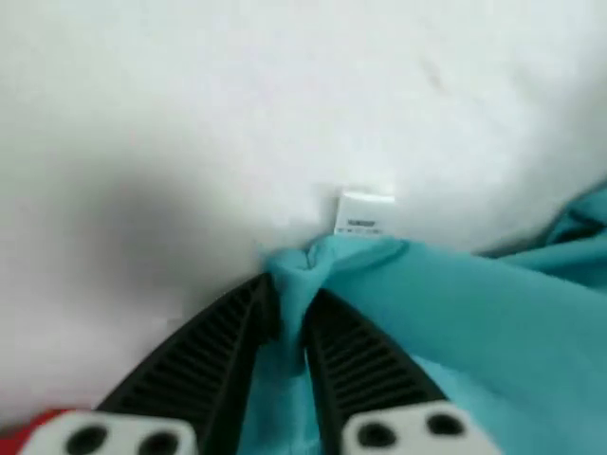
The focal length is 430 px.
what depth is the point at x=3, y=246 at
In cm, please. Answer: 12.0
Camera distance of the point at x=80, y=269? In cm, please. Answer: 12.7
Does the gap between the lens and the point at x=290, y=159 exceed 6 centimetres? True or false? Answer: true
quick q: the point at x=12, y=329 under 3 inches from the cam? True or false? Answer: false
